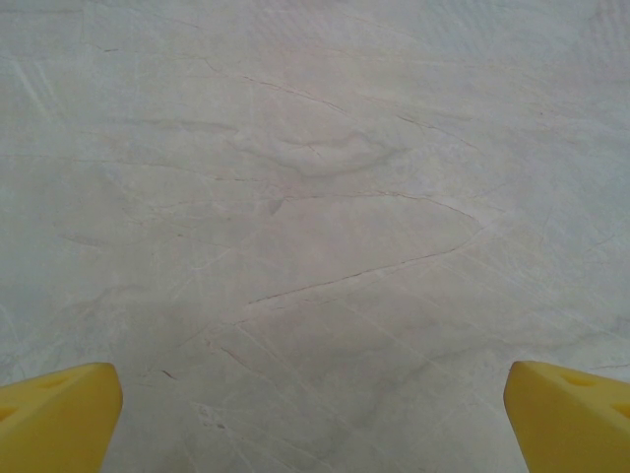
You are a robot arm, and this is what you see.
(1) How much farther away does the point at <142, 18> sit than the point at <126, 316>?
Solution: approx. 13.7 centimetres
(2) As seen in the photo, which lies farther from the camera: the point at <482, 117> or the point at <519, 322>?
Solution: the point at <482, 117>
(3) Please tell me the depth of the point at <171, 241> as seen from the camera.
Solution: approx. 17.6 centimetres
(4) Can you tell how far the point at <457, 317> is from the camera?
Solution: approx. 16.1 centimetres
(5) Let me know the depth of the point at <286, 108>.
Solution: approx. 23.6 centimetres
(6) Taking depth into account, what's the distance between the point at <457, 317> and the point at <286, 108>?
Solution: approx. 15.4 centimetres
